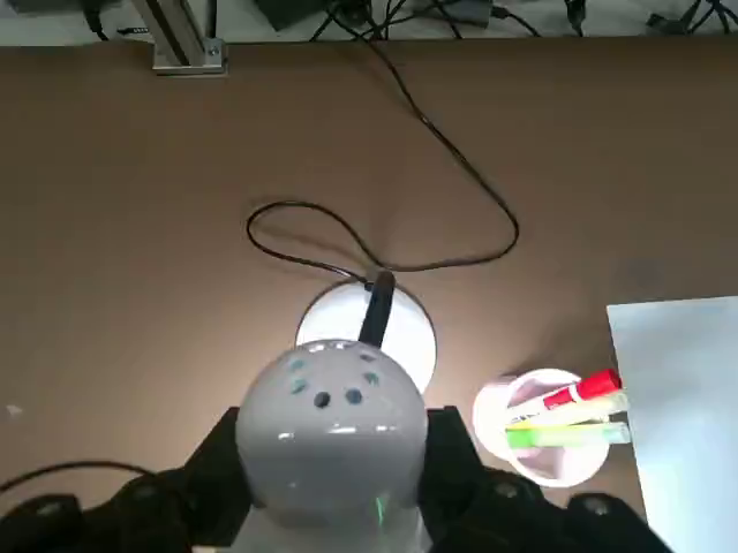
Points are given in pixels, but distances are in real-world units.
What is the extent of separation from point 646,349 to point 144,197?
557 mm

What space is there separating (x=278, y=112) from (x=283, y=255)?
0.18 m

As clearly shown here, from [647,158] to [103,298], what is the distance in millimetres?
620

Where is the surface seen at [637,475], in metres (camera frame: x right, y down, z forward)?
(0.259, 0.191, 0.433)

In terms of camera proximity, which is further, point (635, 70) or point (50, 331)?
point (635, 70)

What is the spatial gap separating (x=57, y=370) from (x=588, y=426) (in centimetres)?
49.0

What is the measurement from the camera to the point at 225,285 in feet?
1.52

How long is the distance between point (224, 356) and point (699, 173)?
0.57 m

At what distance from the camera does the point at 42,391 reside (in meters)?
0.43

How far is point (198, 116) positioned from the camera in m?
0.51

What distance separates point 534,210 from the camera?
1.621 feet

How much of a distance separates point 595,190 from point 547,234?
0.266 ft

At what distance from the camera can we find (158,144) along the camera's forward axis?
496mm

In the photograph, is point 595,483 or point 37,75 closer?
point 595,483

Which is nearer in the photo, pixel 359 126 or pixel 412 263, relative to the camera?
pixel 412 263

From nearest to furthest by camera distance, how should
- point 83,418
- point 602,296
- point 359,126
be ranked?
1. point 83,418
2. point 602,296
3. point 359,126

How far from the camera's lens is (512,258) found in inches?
18.89

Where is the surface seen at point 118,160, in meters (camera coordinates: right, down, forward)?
(-0.282, -0.134, 0.490)

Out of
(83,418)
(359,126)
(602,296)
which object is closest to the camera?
(83,418)

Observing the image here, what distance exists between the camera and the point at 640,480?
0.43 metres

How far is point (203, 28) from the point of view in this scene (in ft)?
1.78

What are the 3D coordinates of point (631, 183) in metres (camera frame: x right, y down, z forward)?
(0.296, -0.112, 0.506)

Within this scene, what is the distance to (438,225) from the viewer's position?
486 mm
